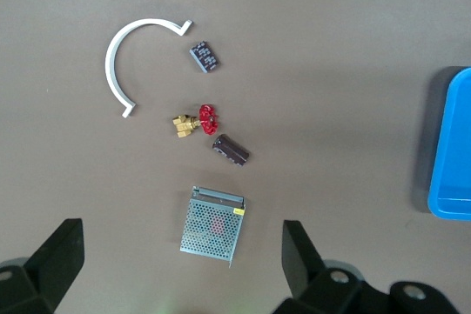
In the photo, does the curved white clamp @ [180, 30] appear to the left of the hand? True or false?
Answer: True
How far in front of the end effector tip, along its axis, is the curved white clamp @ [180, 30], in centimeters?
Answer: About 39.8 cm along the axis.
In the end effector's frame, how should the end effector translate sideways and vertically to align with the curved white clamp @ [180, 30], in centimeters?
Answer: Go 2.8 cm left and 16.0 cm up.
